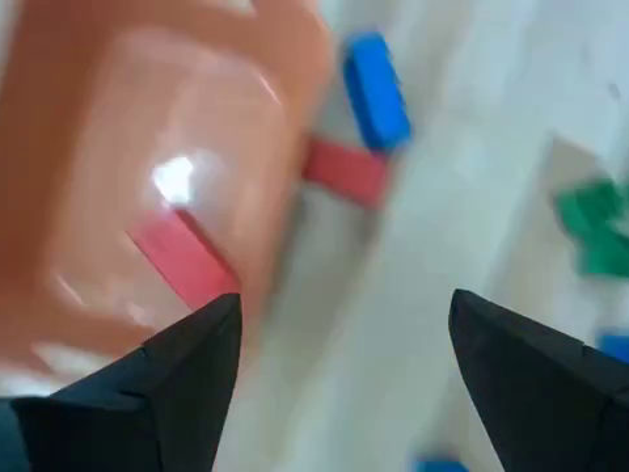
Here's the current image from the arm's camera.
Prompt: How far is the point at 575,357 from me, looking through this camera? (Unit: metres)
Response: Around 0.070 m

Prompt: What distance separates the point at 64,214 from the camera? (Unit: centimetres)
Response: Around 24.8 cm

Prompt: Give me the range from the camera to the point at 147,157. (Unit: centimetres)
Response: Around 25.9 cm

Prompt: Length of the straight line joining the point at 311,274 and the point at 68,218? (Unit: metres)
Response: Around 0.152 m

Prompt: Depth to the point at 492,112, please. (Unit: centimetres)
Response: Around 29.6 cm

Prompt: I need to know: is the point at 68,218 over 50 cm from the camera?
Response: No

